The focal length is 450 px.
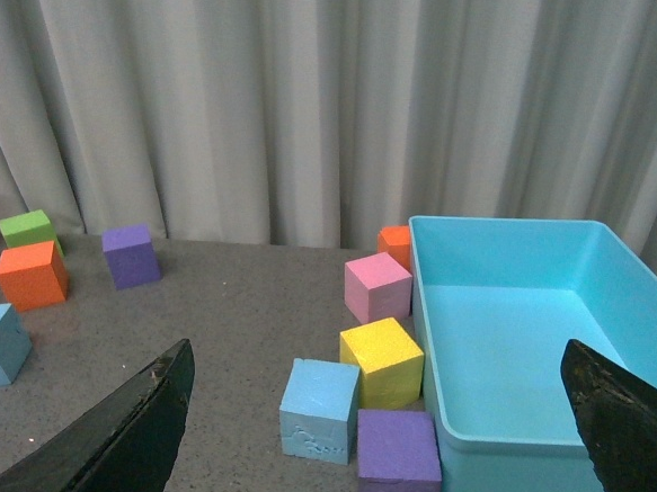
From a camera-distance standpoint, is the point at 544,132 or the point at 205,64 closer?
the point at 205,64

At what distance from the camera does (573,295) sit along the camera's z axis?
1.917 ft

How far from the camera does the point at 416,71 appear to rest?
0.580 meters

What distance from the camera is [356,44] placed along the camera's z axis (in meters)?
0.607

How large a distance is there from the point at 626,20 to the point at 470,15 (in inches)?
7.09

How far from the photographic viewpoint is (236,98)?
1.970ft

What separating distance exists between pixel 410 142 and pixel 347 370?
359mm

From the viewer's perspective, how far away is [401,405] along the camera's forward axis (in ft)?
1.424

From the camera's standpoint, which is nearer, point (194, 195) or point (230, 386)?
point (230, 386)

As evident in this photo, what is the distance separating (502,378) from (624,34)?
0.438 metres

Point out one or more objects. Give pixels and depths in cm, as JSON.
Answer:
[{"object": "large light blue bin", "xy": [534, 348], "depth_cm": 49.8}]

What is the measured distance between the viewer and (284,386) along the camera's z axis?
1.503 feet

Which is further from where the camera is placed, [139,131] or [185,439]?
[139,131]

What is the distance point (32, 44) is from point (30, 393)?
1.526ft

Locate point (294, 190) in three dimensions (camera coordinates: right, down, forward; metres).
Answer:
(-0.051, -0.084, 0.684)

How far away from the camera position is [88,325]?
0.542 metres

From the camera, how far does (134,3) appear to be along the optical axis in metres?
0.572

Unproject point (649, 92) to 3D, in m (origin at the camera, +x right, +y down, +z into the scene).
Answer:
(0.434, -0.207, 0.599)
